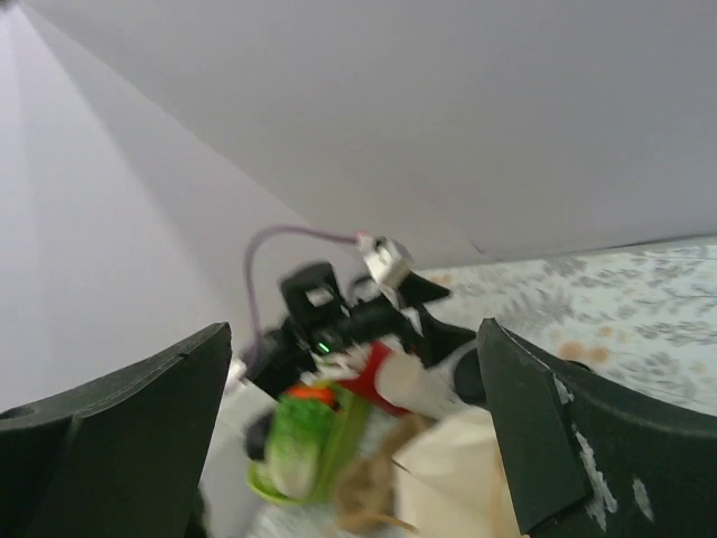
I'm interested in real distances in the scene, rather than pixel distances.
Query: How long would a straight line from pixel (141, 251) to pixel (219, 218) be?
Result: 7 inches
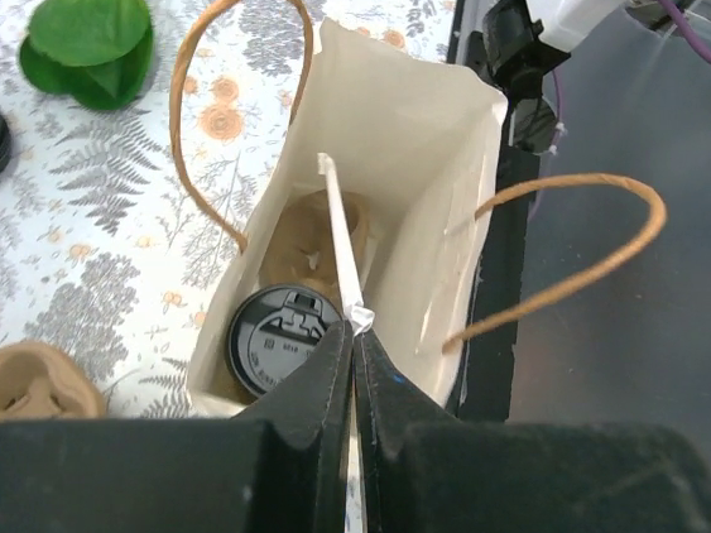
Query: How long would a straight line from pixel (375, 96) to pixel (567, 143) be?
Result: 16 inches
